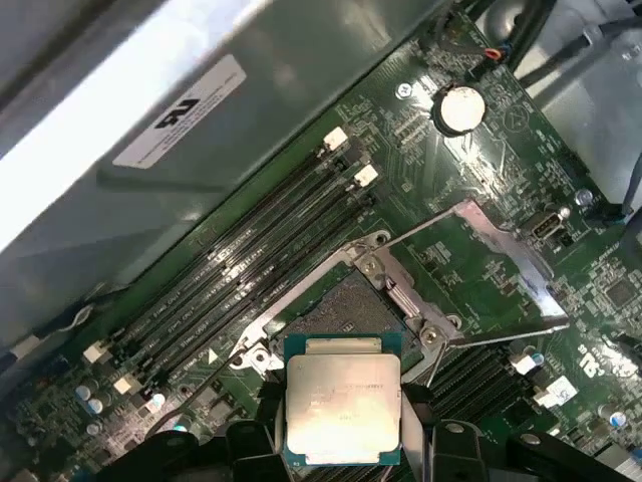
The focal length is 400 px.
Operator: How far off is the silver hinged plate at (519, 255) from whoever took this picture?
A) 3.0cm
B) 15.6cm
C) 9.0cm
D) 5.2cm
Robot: B)
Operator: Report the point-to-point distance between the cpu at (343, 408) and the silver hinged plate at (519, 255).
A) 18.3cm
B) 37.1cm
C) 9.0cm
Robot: C)
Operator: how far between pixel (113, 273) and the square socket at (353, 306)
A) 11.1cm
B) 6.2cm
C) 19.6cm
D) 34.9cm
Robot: A)
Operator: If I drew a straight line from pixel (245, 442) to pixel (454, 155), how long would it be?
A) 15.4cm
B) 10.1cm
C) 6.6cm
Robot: A)
